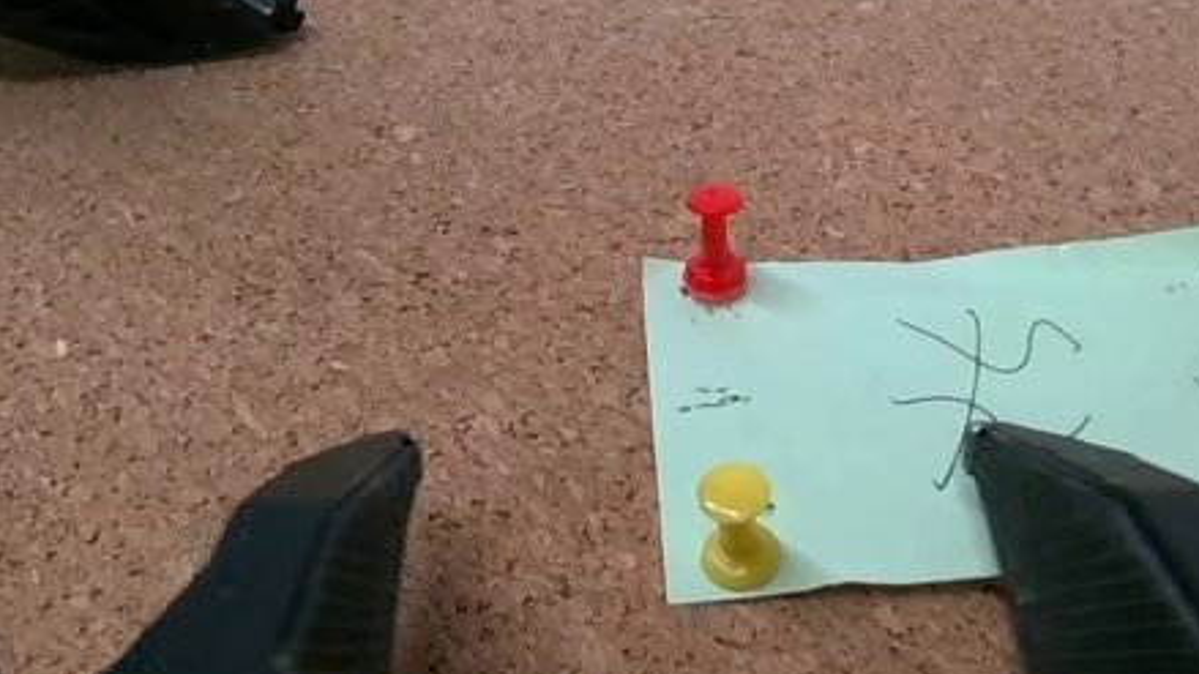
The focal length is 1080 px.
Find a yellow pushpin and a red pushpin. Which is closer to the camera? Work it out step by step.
Yellow pushpin: at (741, 525), depth ≈ 10.3 cm
Red pushpin: at (714, 238), depth ≈ 13.1 cm
Comparison: 10.3 < 13.1
Answer: yellow pushpin
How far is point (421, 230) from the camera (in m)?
0.147
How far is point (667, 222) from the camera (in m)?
0.148
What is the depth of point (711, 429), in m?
0.120
